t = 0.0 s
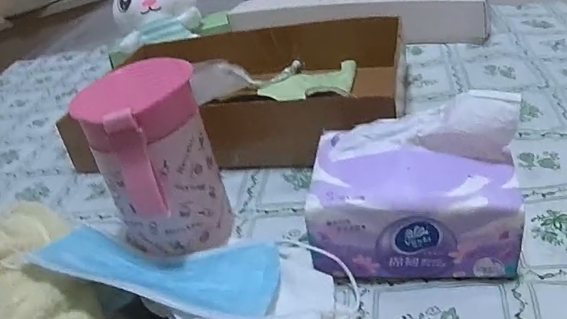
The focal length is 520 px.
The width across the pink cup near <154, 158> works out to eighty-two millimetres.
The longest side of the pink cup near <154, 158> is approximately one hundred fifty-one millimetres.
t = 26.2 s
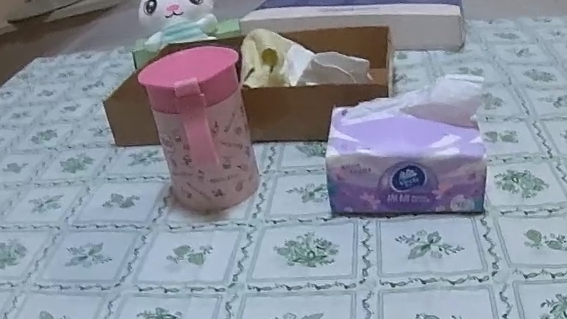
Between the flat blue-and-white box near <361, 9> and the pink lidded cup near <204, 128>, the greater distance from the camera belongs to the flat blue-and-white box.
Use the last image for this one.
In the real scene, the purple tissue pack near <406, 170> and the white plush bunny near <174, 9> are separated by five hundred thirty-nine millimetres, point to point.
